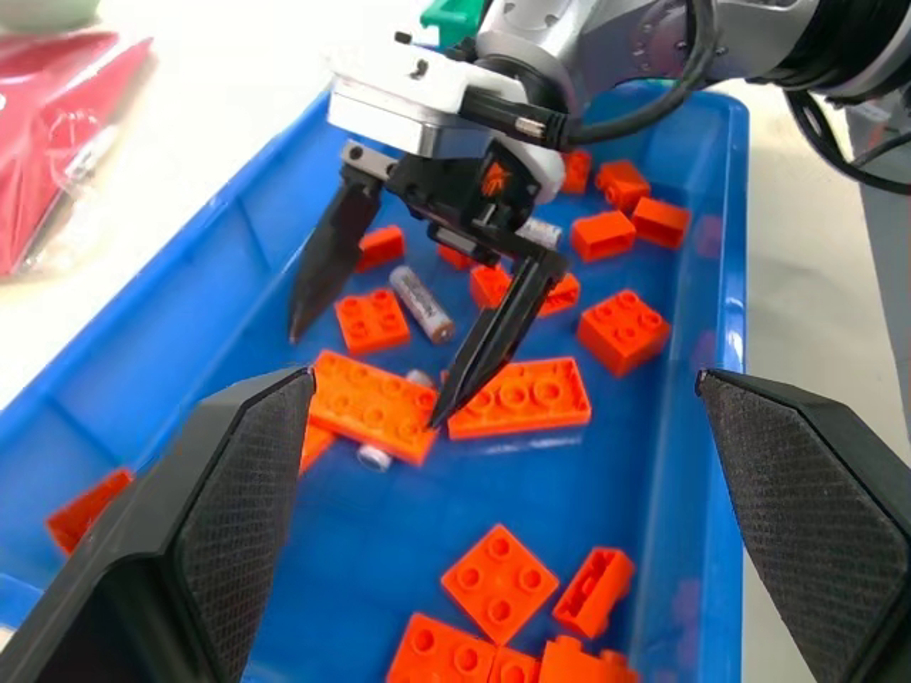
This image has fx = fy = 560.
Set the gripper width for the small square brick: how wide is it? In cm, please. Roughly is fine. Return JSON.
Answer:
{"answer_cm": 3}
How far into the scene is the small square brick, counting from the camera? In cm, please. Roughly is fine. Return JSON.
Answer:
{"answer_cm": 27}
